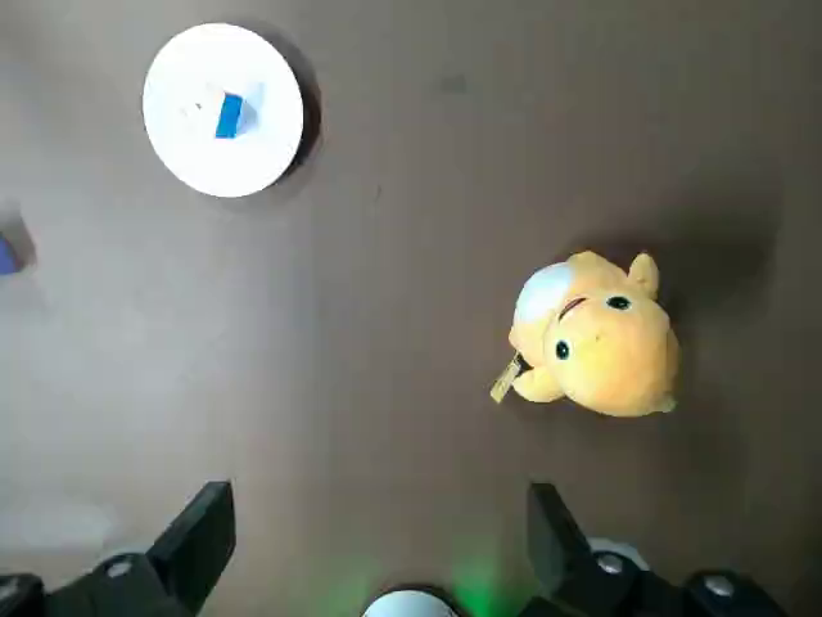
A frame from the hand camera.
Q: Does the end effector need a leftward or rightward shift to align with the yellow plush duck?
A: right
